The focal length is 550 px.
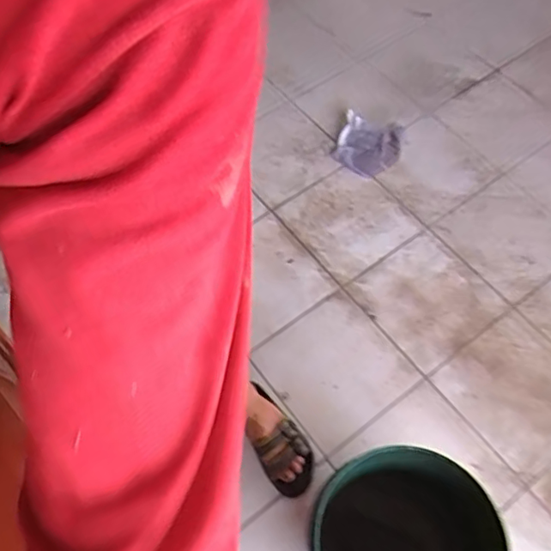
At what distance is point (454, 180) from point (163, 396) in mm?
1439

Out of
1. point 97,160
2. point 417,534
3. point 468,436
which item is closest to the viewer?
point 97,160

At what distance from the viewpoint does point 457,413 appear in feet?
4.064

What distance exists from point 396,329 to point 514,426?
0.332 meters

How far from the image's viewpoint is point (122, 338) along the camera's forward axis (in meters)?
0.220

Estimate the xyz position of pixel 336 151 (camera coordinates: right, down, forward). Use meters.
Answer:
(0.176, -0.355, 1.588)

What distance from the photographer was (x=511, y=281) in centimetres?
137.2

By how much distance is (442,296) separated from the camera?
1.380 meters

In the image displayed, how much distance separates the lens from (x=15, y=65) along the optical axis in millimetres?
165

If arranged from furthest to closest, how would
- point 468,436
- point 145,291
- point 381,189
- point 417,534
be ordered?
point 381,189, point 468,436, point 417,534, point 145,291

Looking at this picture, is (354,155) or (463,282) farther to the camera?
(354,155)

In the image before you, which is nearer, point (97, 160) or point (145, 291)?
point (97, 160)

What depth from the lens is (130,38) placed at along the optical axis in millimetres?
161

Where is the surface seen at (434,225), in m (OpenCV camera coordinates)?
(0.430, -0.136, 1.498)

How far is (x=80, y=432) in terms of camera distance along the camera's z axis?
0.758ft

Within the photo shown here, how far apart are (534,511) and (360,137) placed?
1.039 m

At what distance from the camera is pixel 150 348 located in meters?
0.229

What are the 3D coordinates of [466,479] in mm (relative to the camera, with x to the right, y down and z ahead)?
(303, 323, 879)

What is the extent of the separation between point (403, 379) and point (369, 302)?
0.212 m

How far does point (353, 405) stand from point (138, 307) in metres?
1.084

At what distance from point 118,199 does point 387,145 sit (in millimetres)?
1483

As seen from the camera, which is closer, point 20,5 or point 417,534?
point 20,5

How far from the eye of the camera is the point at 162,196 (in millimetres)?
197
